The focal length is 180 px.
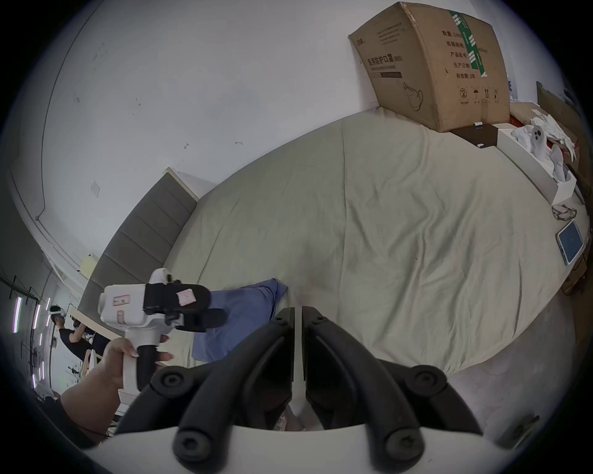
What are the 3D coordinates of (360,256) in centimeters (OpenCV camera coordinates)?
(11.9, 3.6, 30.9)

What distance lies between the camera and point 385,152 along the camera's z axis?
0.472 metres

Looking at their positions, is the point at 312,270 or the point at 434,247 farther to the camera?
the point at 312,270

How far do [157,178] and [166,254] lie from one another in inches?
29.70

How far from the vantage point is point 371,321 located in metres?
0.233

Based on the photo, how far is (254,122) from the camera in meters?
0.923

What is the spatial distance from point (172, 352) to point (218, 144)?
118.0cm

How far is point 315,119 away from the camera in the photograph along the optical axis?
916mm

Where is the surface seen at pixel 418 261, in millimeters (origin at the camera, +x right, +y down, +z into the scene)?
(204, 40, 248)

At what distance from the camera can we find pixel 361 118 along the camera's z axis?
2.481 ft

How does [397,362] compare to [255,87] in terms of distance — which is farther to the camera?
[255,87]

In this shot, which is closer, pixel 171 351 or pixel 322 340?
pixel 322 340

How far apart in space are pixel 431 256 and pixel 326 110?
1022 mm

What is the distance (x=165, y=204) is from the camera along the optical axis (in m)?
0.972

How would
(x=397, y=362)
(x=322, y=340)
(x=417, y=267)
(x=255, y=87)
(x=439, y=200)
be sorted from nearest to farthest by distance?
(x=322, y=340)
(x=397, y=362)
(x=417, y=267)
(x=439, y=200)
(x=255, y=87)

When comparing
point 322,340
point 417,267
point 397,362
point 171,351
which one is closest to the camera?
point 322,340

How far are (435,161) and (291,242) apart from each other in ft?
1.490

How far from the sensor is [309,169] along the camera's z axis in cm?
61.5

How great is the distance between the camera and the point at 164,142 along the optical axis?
0.923 meters

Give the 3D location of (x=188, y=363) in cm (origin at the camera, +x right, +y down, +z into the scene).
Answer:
(-28.0, 32.8, 32.3)

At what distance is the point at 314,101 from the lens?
0.832 m

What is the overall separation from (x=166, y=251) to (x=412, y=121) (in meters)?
1.473

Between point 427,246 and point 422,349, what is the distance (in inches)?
6.76
